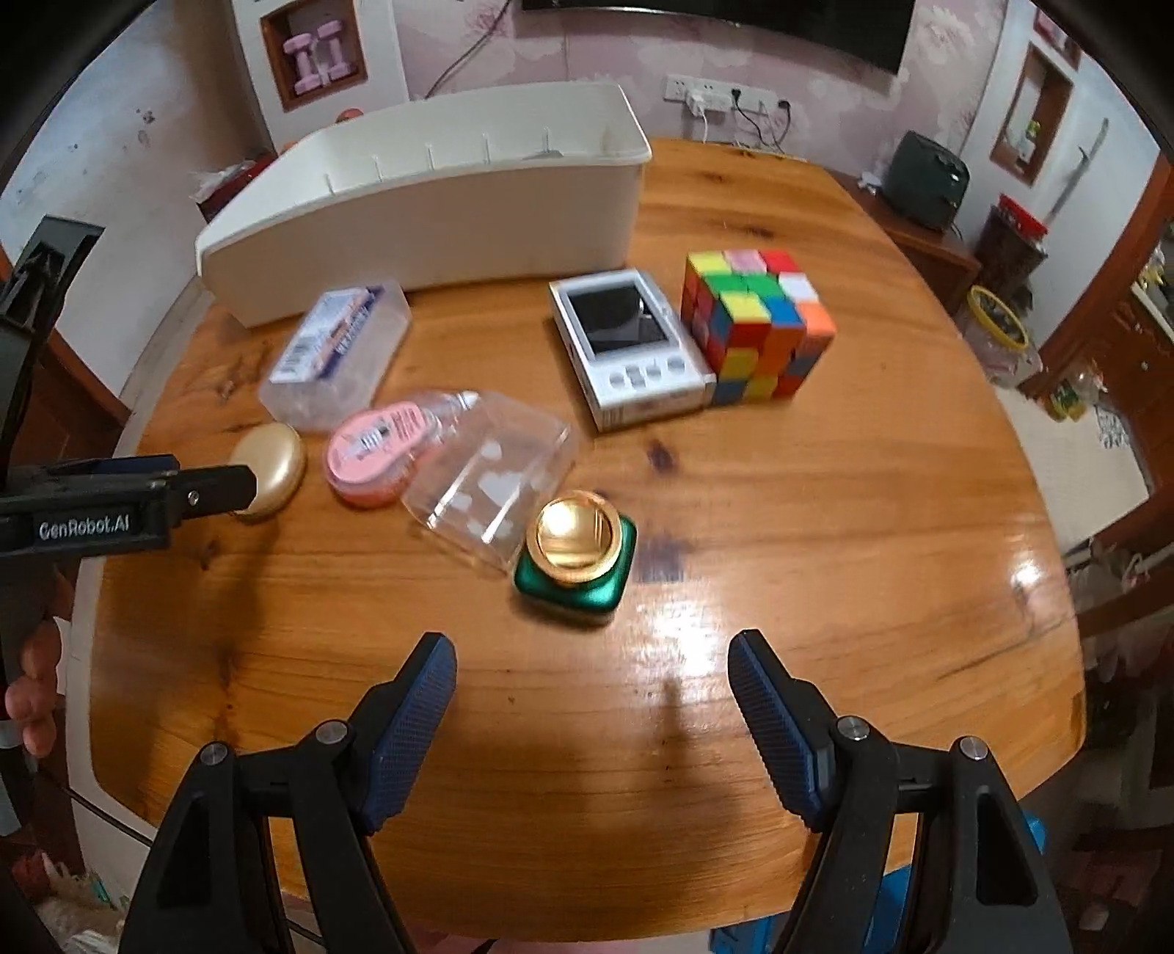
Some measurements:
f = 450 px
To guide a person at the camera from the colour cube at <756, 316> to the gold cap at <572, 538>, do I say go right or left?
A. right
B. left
B
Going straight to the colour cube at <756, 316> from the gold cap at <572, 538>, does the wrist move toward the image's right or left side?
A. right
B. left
A
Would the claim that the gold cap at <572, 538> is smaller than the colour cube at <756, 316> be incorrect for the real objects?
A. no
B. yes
A
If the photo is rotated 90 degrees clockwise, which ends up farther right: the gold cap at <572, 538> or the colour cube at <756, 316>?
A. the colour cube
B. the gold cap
A
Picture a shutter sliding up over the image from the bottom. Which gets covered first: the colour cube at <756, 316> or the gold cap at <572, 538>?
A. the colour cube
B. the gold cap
B
